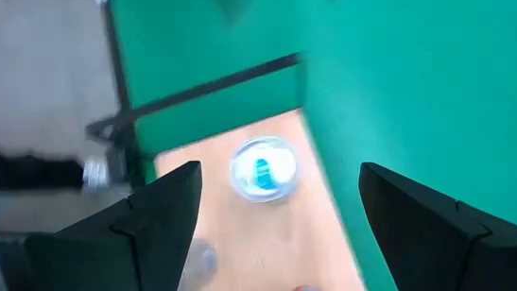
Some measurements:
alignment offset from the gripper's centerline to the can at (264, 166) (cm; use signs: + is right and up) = -0.2, -6.0
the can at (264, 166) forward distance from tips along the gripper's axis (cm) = 11.6
